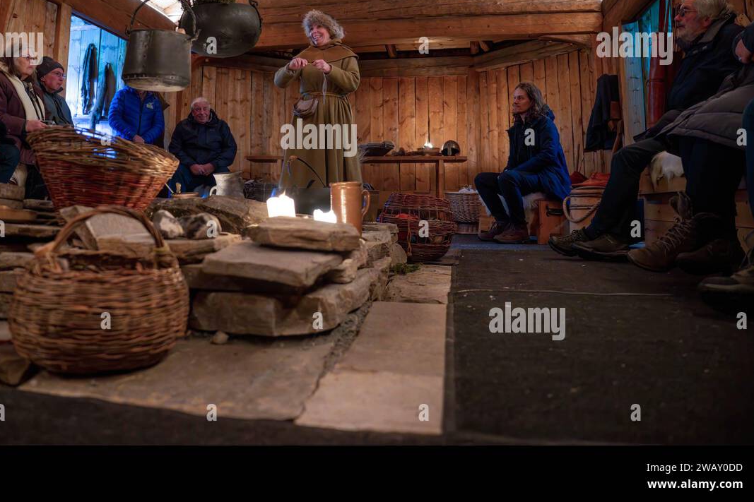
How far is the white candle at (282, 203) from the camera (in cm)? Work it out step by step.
Endpoints: (266, 205), (295, 205)
Real size ≈ 12.7 cm
Size in pixels = 295 - 266 = 29 px
Focal length ≈ 540 px
Distance = focal length * real size / size in pixels = 540 * 12.7 / 29 = 236.5 cm
